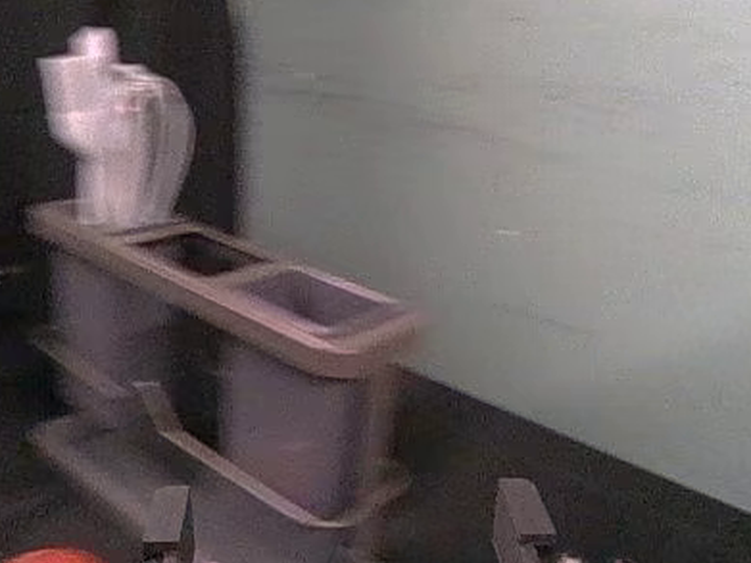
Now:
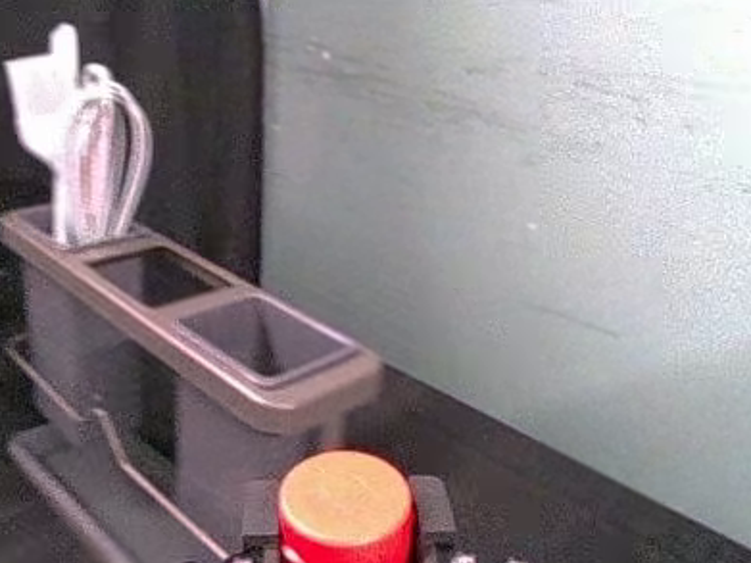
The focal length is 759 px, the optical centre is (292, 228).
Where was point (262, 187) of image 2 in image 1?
[239, 205]
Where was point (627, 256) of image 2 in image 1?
[597, 258]
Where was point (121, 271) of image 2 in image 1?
[162, 253]
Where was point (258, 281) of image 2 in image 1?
hidden
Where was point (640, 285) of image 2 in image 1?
[610, 285]
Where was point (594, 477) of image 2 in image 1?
[589, 451]
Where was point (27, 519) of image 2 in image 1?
[59, 503]
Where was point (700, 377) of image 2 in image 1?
[669, 370]
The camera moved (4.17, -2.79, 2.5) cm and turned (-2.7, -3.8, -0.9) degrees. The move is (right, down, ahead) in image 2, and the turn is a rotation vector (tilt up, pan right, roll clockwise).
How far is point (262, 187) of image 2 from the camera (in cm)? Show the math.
Match in image 1: (239, 205)
Lens distortion: small
Corrected for the turn = (239, 205) rotated by (2.7, 3.8, 0.9) degrees = (290, 169)
Shift in x = 290 − 262 = 28 px
Pixels from centre = 290 − 292 = -2 px
Depth = (focal length × move right − pixels from centre × move ahead) / shift = (759 × 4.17 − (-2) × 2.5) / 28 = (3165.03 − (-5)) / 28 = 3170.03 / 28 = 113.2 cm
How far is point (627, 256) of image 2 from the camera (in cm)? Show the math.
Match in image 1: (597, 258)
Lens distortion: small
Corrected for the turn = (597, 258) rotated by (2.7, 3.8, 0.9) degrees = (657, 228)
Shift in x = 657 − 627 = 30 px
Pixels from centre = 657 − 292 = 365 px
Depth = (focal length × move right − pixels from centre × move ahead) / shift = (759 × 4.17 − 365 × 2.5) / 30 = (3165.03 − 912.5) / 30 = 2252.53 / 30 = 75.1 cm
